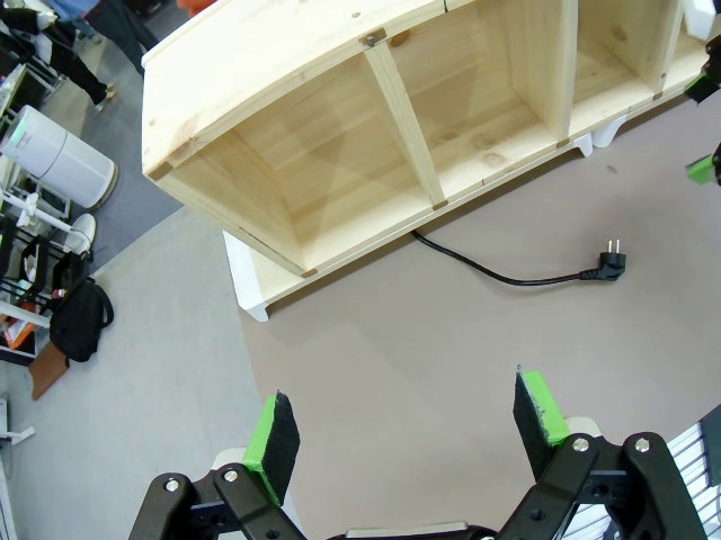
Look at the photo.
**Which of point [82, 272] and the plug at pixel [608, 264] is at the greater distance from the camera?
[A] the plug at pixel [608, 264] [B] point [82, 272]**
B

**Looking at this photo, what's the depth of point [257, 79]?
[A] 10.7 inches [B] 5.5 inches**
A

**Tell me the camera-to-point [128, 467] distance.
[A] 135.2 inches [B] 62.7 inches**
B

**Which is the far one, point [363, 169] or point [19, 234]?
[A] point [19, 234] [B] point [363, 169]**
A

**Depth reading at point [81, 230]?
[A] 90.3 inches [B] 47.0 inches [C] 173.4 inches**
A

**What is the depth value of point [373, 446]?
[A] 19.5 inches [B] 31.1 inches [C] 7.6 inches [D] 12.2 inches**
A

